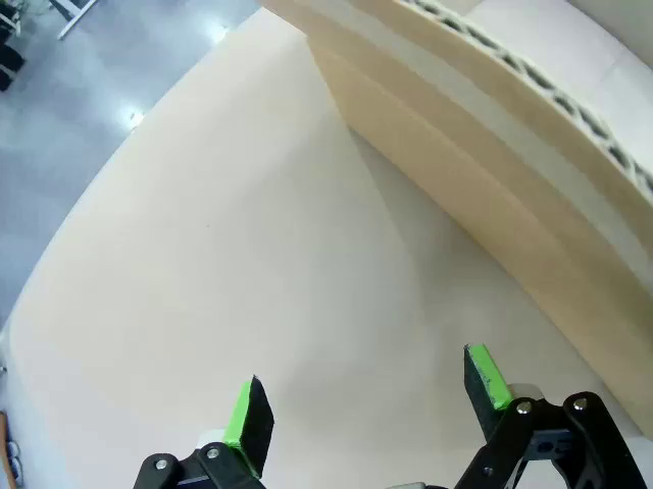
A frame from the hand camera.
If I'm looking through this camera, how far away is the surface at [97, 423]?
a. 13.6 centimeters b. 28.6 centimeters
b.
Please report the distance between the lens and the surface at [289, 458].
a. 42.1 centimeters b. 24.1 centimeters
b.
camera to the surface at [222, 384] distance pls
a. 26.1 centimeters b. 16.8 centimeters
a.
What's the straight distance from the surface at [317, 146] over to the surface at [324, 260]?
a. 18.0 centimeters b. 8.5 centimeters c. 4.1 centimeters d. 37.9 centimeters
b.
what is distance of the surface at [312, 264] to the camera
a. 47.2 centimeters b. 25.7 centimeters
b.
